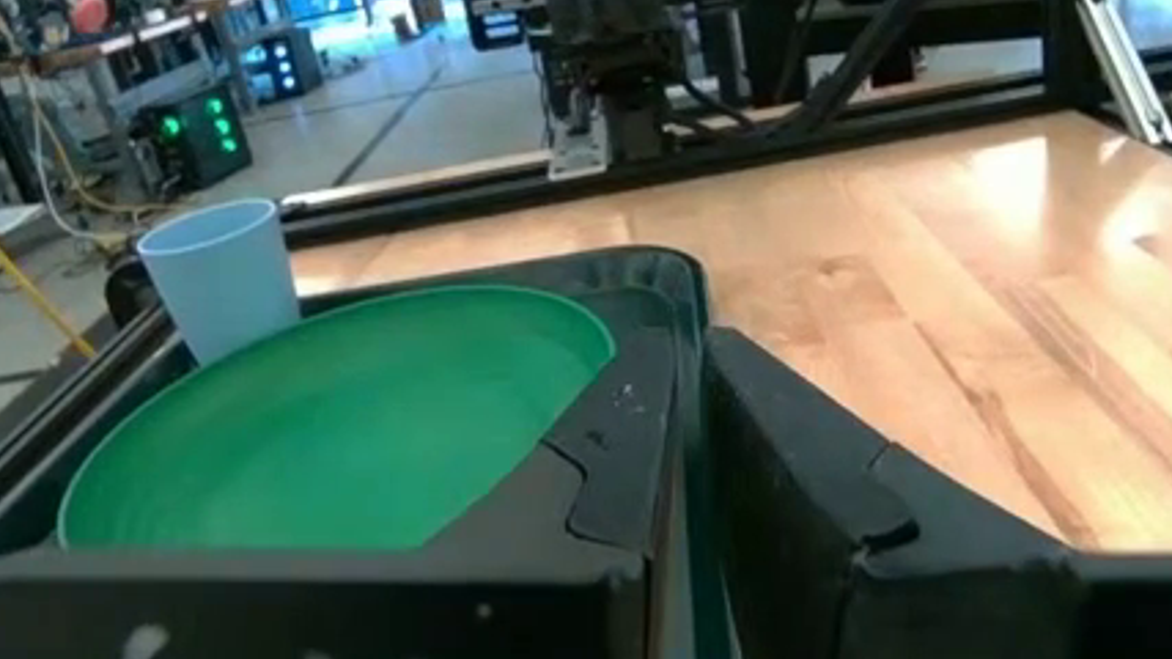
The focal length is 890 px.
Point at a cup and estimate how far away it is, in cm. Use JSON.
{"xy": [209, 251], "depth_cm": 48.8}
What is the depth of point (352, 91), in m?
5.213
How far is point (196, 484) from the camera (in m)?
0.431
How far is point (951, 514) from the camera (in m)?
0.062
